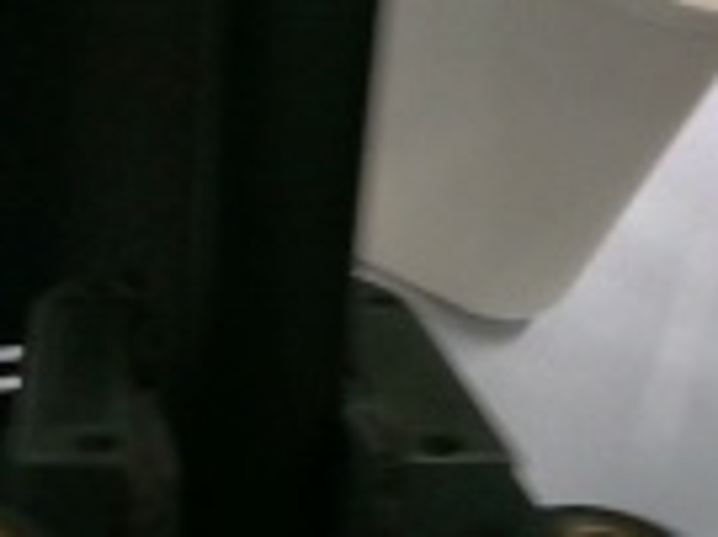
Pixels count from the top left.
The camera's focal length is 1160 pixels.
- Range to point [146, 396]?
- 9.1 cm
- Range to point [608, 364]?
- 30.3 cm
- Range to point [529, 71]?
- 25.0 cm
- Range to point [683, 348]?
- 31.7 cm
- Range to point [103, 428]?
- 8.2 cm
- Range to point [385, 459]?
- 7.8 cm
